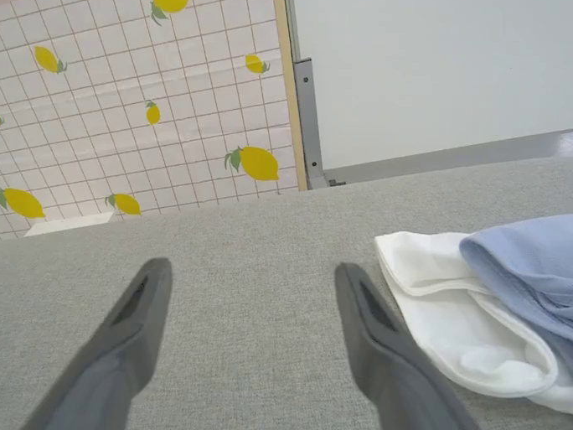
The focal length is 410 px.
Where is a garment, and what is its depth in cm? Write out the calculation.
Pixel: (489, 354)
Edges: (391, 234), (546, 405)
Apparent size = sqrt((546 - 391)**2 + (405 - 234)**2) = 231 px
True size ~ 12.8 cm
Distance from the camera = focal length * true size / apparent size = 410 * 12.8 / 231 = 22.7 cm
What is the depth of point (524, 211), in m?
0.34
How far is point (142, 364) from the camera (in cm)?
8.4
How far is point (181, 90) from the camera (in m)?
0.87
